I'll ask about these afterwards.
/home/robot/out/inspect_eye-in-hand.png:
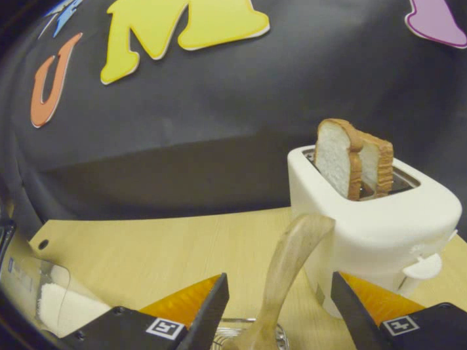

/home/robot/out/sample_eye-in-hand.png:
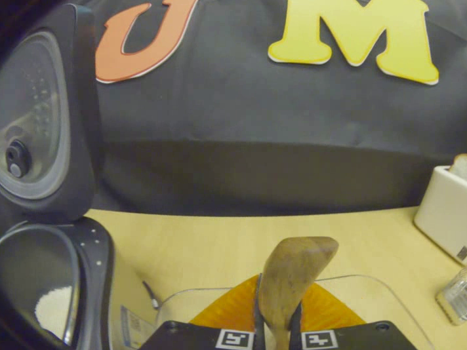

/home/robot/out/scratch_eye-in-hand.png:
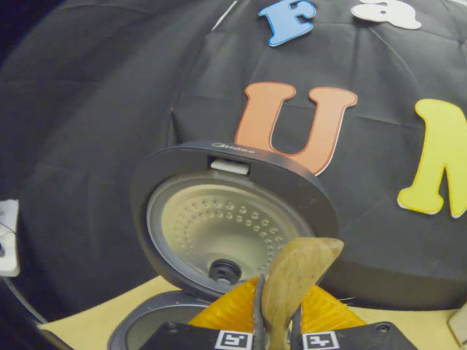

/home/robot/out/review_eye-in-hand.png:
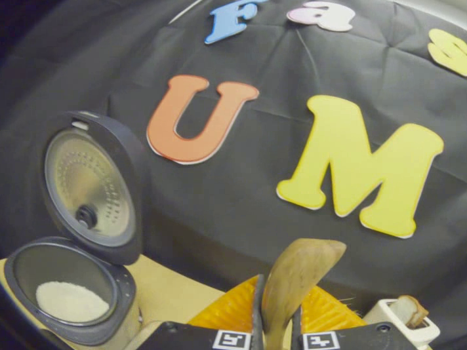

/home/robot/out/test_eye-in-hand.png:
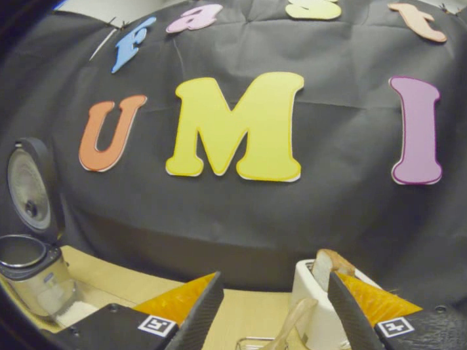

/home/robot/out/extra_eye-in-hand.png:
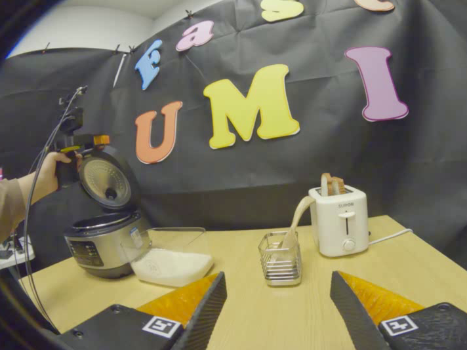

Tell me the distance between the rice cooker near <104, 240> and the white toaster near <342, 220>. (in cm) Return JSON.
{"answer_cm": 57.2}
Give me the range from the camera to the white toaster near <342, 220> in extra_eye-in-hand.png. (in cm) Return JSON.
{"answer_cm": 41.6}
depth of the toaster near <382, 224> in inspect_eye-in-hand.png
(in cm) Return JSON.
{"answer_cm": 11.6}
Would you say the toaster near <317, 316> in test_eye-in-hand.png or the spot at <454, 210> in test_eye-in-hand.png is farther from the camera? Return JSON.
{"answer": "spot at <454, 210> in test_eye-in-hand.png"}
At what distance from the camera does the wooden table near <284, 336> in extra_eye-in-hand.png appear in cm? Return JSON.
{"answer_cm": 21.8}
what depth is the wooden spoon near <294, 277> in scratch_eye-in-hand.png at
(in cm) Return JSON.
{"answer_cm": 8.7}
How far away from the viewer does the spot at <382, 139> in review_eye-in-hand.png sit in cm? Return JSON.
{"answer_cm": 41.2}
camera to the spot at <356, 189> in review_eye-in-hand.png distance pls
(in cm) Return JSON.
{"answer_cm": 42.2}
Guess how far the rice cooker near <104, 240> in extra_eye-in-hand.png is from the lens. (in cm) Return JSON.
{"answer_cm": 44.9}
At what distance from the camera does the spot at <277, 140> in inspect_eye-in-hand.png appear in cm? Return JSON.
{"answer_cm": 32.5}
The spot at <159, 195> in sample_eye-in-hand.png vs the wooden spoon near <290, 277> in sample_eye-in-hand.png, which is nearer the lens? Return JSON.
{"answer": "wooden spoon near <290, 277> in sample_eye-in-hand.png"}
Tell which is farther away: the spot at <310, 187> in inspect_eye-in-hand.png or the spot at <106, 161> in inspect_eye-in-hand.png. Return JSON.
{"answer": "spot at <106, 161> in inspect_eye-in-hand.png"}
